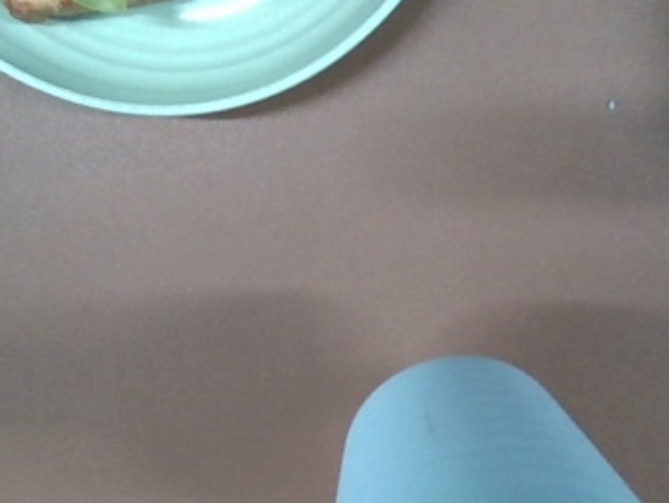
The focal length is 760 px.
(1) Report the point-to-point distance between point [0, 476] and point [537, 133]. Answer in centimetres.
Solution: 24.7 cm
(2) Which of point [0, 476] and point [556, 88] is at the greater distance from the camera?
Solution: Point [0, 476]
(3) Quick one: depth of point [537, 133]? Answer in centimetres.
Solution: 26.3 cm
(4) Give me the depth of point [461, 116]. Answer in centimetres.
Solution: 26.4 cm
